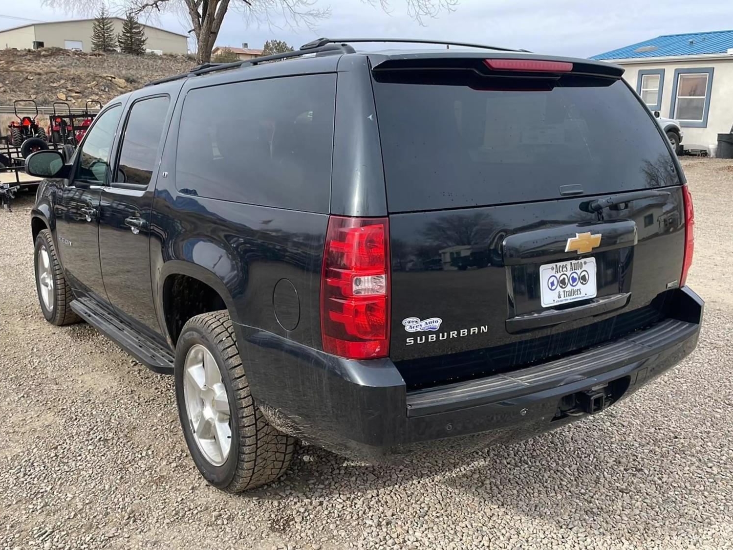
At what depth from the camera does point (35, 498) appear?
3043 mm

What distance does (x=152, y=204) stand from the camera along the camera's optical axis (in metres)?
3.41

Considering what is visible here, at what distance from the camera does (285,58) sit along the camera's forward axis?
2936 millimetres

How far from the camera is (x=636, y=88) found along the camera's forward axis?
22.2m

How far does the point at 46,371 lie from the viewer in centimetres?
454

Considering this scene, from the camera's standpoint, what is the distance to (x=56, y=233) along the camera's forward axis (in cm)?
496

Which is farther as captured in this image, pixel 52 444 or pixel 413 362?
pixel 52 444

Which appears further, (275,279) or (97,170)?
(97,170)

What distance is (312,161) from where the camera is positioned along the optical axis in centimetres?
250

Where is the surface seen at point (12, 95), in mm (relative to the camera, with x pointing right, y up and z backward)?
(-24404, 12396, -45835)

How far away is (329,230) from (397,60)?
0.67 m

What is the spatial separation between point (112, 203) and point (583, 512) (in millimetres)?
2981

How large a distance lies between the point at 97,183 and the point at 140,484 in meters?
1.98

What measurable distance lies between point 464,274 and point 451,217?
0.68 ft

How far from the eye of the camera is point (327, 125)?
2.47m

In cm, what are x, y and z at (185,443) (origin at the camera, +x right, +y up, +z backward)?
(-93, -86, -343)

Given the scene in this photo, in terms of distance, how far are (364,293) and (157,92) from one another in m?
2.23

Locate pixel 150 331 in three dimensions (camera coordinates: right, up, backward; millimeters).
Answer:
(-1240, -326, -3832)

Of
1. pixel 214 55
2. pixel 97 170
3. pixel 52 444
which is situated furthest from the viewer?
pixel 214 55

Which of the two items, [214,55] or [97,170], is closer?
[97,170]

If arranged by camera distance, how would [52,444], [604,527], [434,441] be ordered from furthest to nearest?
[52,444] > [604,527] > [434,441]

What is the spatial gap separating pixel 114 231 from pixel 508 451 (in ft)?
8.28

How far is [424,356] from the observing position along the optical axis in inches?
94.9
